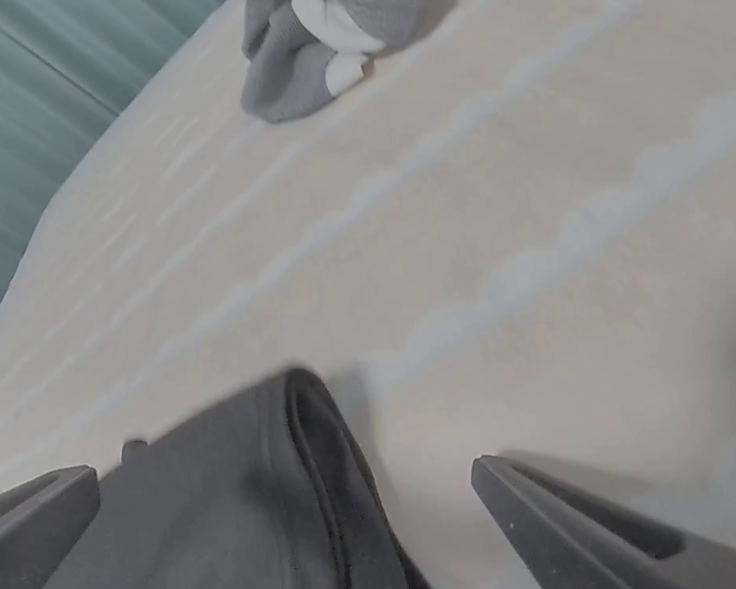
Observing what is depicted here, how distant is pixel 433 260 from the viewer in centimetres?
14.6

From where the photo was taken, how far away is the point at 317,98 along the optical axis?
9.43 inches

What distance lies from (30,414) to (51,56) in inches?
57.50

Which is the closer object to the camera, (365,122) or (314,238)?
(314,238)

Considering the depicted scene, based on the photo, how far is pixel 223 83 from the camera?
1.362 ft

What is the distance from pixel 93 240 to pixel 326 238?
0.42 meters

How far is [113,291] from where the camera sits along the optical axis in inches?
12.42

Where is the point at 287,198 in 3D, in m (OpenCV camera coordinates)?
(-0.043, -0.052, 0.218)

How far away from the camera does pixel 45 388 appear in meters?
0.32

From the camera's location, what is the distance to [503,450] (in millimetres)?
106

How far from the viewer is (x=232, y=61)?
445mm

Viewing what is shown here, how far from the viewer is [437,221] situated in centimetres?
15.3

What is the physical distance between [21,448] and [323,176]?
37.9cm

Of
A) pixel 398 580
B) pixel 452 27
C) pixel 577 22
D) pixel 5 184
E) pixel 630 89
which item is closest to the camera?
pixel 398 580

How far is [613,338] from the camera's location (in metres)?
0.10

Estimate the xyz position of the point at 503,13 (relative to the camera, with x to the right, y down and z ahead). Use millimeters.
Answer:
(76, -140, 185)

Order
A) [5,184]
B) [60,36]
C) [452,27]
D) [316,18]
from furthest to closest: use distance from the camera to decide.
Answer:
[5,184] → [60,36] → [316,18] → [452,27]

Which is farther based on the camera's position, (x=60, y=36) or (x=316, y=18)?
(x=60, y=36)

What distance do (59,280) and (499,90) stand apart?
0.57 metres

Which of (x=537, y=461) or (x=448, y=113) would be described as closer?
(x=537, y=461)

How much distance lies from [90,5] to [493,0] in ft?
4.90

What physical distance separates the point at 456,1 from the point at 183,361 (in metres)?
0.26

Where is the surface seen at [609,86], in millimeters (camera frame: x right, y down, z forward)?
(91, -72, 133)
